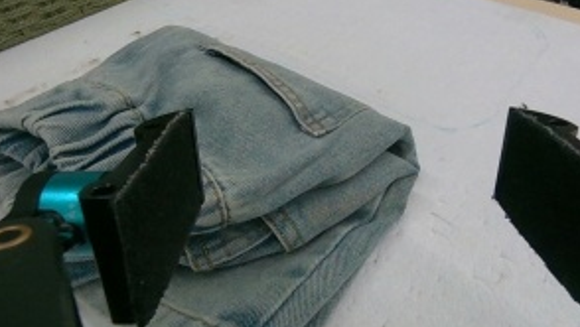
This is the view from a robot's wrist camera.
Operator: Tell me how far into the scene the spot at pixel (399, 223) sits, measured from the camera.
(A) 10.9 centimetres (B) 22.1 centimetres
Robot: (B) 22.1 centimetres
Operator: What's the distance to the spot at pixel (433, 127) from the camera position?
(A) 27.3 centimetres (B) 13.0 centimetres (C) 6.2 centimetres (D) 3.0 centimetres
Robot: (A) 27.3 centimetres
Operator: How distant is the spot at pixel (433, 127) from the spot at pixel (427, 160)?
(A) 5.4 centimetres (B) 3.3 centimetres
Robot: (B) 3.3 centimetres
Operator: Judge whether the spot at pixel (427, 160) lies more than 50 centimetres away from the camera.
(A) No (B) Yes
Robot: (A) No
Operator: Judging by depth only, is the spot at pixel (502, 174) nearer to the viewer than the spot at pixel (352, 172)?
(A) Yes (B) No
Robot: (A) Yes
